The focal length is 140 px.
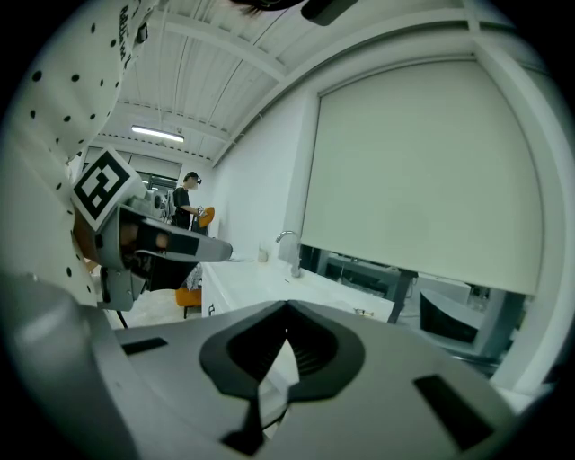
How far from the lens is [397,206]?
58.5 cm

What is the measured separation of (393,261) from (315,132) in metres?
1.209

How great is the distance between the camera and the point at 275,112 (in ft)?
4.612

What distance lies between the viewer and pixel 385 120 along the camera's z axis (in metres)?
0.623

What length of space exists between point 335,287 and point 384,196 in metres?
0.549

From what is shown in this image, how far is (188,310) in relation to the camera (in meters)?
1.061

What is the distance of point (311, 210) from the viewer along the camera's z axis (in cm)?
102.3

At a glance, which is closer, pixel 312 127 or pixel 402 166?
pixel 402 166

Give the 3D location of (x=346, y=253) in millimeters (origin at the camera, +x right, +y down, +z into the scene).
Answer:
(346, 140, 775)

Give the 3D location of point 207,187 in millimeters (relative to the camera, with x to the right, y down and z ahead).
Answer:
(-2622, -1404, 3901)

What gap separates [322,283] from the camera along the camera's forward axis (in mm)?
657

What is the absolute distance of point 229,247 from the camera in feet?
0.505

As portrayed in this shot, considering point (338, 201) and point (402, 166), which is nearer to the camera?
point (402, 166)

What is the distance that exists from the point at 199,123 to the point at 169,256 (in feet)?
12.265

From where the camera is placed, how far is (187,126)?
2102mm

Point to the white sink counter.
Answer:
(260, 279)

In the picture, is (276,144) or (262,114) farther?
(262,114)

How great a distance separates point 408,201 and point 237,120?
3.147m
